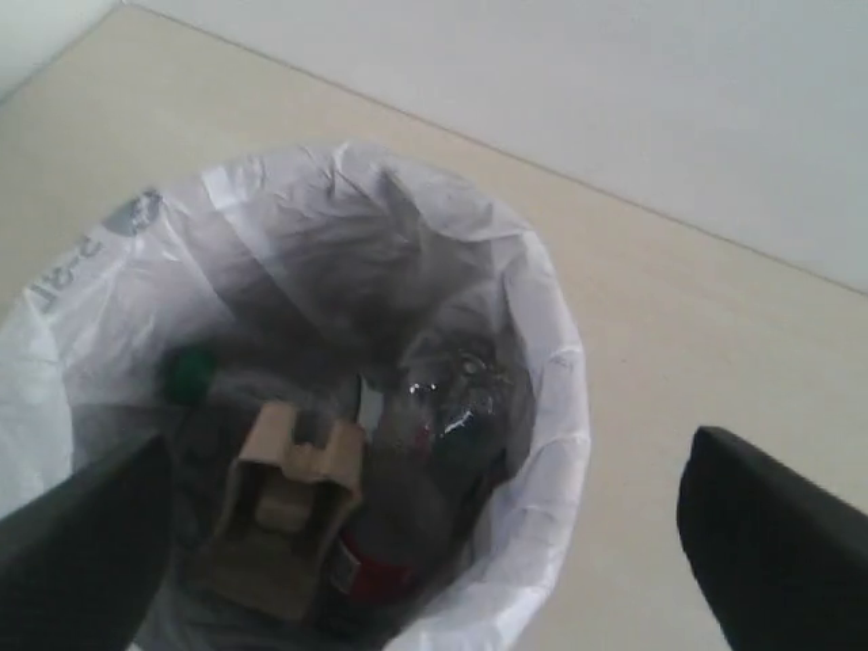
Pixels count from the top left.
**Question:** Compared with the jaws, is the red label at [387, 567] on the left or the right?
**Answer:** Left, as far as I can tell.

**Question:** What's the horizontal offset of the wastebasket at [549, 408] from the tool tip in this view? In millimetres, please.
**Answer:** 44 mm to the right, roughly.

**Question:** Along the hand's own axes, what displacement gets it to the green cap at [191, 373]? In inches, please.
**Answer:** The gripper should go 5.2 in to the left, 4.0 in down and 9.5 in forward.

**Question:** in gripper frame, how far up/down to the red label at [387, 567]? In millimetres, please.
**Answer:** The TCP, moving up or down in gripper coordinates to center on the red label at [387, 567], needs to go 181 mm down.

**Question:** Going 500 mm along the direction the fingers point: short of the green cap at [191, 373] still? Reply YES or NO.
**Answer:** NO

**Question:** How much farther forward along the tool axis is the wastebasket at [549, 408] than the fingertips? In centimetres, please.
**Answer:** Still 11.0 cm.

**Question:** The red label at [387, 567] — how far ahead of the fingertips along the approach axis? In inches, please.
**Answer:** 7.0 in from the fingertips.

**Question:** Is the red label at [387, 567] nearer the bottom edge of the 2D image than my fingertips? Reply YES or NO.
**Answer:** YES.

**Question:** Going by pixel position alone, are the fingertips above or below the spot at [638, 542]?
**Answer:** The fingertips appear above the spot at [638, 542] in the frame.

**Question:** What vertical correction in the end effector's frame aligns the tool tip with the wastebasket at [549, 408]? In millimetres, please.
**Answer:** Shift 50 mm down.

